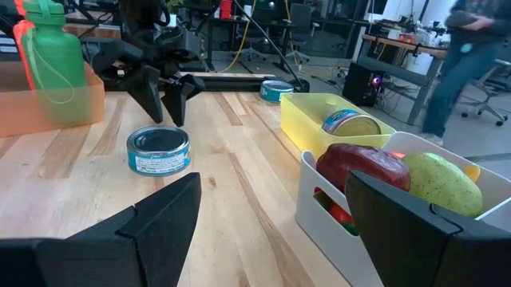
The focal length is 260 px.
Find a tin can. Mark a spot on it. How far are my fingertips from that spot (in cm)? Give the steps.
Where the fingertips would meet: at (279, 185), depth ~ 10.9 cm
Tin can: at (346, 123), depth ~ 38.1 cm
Forward = object depth - fingertip depth = 38.1 - 10.9 = 27.2 cm
Right of the fingertips ~ 12.6 cm
Down from the fingertips ~ -4.5 cm
Distance = sqrt(forward**2 + right**2 + down**2) = sqrt(27.2**2 + 12.6**2 + (-4.5)**2) = 30.3 cm
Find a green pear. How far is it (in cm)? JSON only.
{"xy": [442, 186], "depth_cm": 22.3}
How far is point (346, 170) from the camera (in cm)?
22.2
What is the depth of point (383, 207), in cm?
8.0
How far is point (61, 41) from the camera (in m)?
0.381
